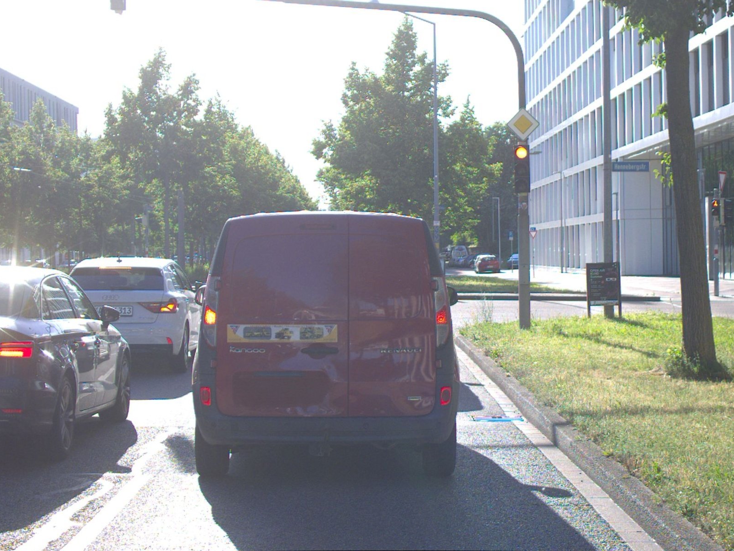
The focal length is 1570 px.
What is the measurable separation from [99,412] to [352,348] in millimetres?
3195

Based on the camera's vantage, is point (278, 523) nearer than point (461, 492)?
Yes

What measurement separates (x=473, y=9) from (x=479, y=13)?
0.12 meters

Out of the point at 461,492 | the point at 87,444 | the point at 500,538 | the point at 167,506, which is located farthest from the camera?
the point at 87,444

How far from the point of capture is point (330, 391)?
1002 cm

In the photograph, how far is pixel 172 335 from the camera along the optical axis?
1897 cm

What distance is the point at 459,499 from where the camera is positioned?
9838mm

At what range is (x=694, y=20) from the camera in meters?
16.5

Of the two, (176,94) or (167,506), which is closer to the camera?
(167,506)

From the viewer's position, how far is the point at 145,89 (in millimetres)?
72610

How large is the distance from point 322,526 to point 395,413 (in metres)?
1.41

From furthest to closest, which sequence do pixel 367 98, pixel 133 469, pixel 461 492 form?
pixel 367 98 > pixel 133 469 > pixel 461 492

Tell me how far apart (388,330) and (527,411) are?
224 inches

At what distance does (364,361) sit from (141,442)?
335 centimetres

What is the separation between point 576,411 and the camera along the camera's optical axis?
13558mm

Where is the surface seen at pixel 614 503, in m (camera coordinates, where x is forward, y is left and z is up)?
(9.64, -1.52, -1.39)

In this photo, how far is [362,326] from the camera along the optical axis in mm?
9961

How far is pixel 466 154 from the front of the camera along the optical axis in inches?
2773

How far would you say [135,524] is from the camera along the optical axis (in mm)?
8755

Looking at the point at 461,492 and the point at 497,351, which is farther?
the point at 497,351

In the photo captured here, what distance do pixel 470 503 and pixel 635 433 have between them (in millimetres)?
2597

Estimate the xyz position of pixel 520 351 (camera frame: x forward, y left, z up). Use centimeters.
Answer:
(2129, -208, -101)

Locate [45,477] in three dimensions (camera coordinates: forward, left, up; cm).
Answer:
(1065, 217, -136)
